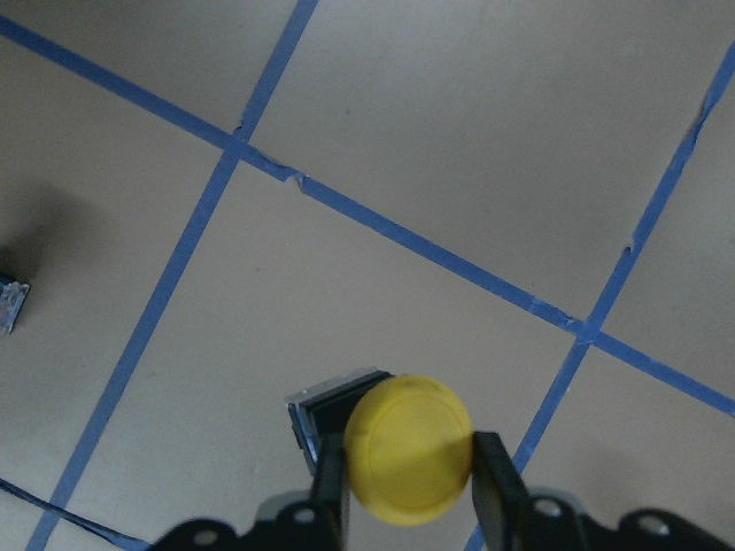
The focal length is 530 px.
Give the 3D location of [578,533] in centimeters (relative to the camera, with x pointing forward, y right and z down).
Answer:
(10.5, 4.1, 5.1)

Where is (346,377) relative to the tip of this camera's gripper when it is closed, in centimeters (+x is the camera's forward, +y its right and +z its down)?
(15.9, -2.6, 0.2)

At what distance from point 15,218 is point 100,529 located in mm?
192

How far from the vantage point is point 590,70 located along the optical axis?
32.0 cm

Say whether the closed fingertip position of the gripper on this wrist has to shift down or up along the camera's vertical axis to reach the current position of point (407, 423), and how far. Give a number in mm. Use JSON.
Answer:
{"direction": "up", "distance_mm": 18}

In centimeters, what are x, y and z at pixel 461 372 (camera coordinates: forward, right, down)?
(32.7, 5.7, 5.8)

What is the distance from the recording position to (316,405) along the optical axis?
21.0 cm

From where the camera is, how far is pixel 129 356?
0.32 m

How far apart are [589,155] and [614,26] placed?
78mm

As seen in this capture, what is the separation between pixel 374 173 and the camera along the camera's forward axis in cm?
31.8

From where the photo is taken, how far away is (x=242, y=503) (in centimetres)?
32.5

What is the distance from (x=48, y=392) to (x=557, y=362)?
0.31m

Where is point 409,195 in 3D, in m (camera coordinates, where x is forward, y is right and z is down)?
(0.320, 0.024, -0.049)

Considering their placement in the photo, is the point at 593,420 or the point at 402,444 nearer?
the point at 402,444

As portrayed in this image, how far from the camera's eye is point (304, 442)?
8.11 inches

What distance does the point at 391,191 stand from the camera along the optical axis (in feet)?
1.05

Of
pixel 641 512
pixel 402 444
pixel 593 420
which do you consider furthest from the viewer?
pixel 593 420

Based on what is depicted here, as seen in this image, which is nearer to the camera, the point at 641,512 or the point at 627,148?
the point at 641,512

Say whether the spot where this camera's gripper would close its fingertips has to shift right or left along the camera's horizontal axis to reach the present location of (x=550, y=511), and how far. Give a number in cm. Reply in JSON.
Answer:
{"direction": "right", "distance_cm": 2.6}

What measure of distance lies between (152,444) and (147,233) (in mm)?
127

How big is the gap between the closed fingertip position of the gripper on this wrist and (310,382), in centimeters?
17.0

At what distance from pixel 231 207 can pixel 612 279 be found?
235mm

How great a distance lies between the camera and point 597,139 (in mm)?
323

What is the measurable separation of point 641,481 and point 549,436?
6.6 cm

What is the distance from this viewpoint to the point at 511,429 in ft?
1.08

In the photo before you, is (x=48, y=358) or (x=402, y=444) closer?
(x=402, y=444)

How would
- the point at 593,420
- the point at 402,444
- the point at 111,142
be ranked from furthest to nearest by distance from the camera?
the point at 593,420, the point at 111,142, the point at 402,444
